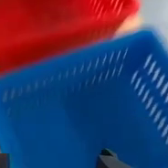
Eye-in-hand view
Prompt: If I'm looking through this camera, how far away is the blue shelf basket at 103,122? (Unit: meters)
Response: The camera is 0.284 m from the blue shelf basket at 103,122.

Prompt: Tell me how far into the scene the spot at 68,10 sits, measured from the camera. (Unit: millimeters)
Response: Estimated at 373 mm.

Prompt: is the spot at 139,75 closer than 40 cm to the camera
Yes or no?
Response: Yes.

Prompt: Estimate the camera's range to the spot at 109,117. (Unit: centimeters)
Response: Somewhere near 28.6 cm.

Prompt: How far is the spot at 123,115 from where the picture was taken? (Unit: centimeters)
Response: The spot at 123,115 sits about 28.9 cm away.

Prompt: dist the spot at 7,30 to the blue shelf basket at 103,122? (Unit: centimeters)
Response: Approximately 15.7 cm.

